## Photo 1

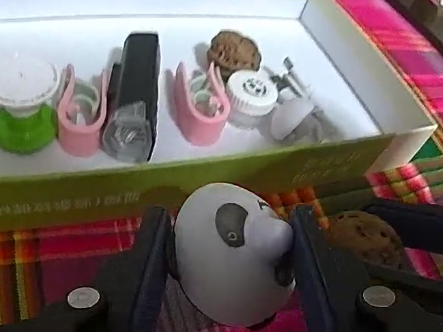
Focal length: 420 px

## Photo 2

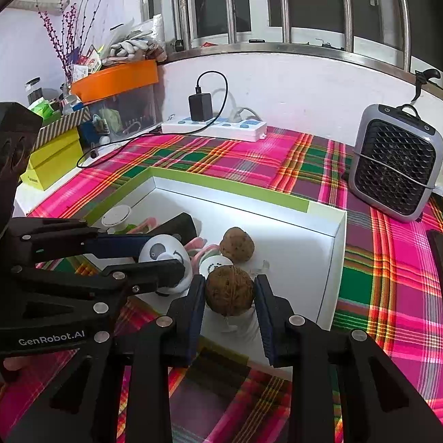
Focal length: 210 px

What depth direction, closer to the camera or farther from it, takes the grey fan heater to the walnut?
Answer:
closer
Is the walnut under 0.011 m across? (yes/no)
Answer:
no
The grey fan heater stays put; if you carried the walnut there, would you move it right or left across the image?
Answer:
right
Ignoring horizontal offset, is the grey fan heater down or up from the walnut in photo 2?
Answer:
up
